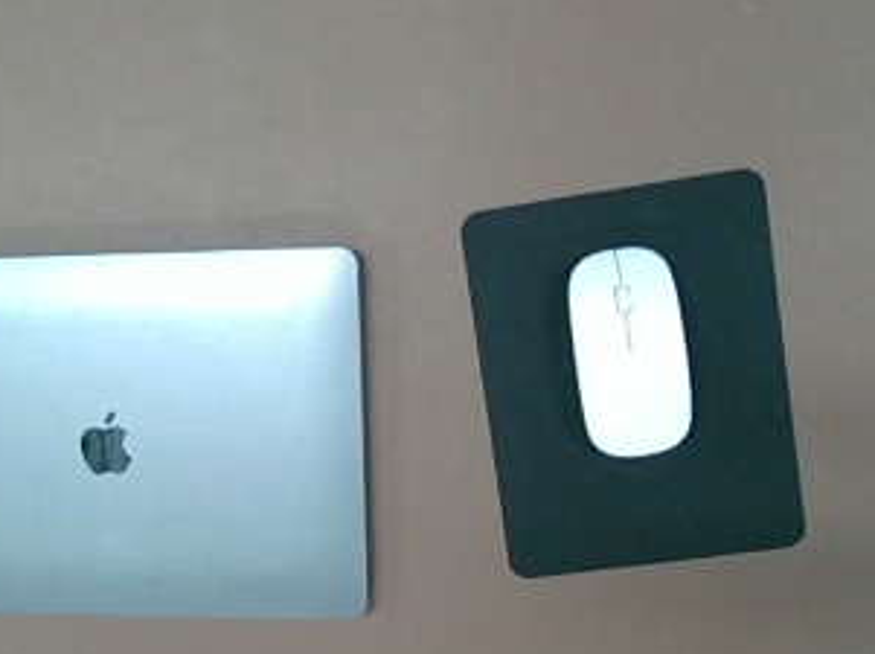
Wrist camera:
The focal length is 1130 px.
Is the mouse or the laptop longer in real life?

the laptop

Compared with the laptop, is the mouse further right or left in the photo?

right

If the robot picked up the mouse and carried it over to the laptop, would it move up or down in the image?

down

